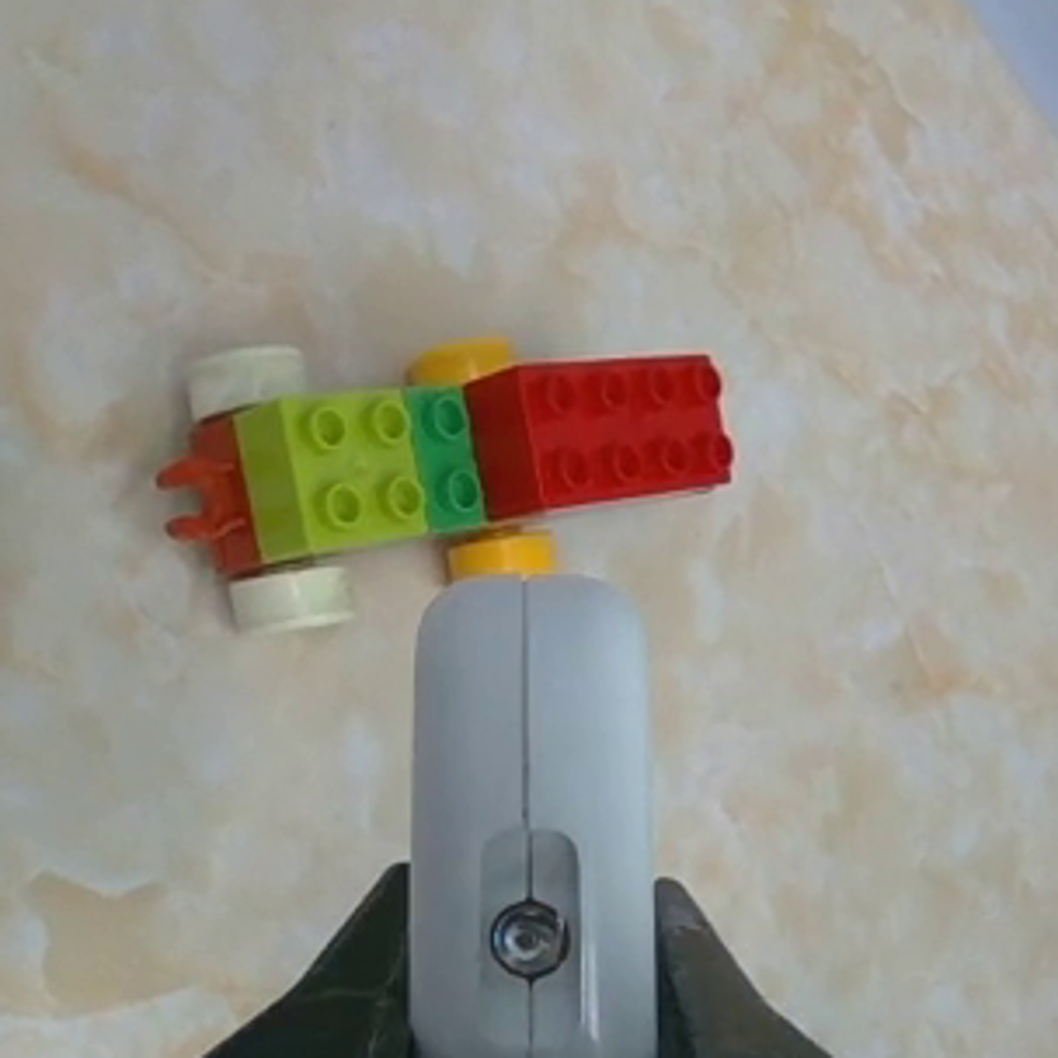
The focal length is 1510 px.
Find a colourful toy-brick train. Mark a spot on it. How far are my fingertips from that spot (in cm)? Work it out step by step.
Where the fingertips would meet: pixel (532, 917), depth ≈ 14.9 cm
Colourful toy-brick train: pixel (513, 440), depth ≈ 32.7 cm
Forward = object depth - fingertip depth = 32.7 - 14.9 = 17.8 cm
Right of the fingertips ≈ -0.4 cm
Down from the fingertips ≈ -8.0 cm
Straight-line distance = √(forward² + right² + down²) = √(17.8² + (-0.4)² + (-8.0)²) = 19.5 cm
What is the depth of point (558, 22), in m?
0.429
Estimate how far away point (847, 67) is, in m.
0.522
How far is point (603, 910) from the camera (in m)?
0.105
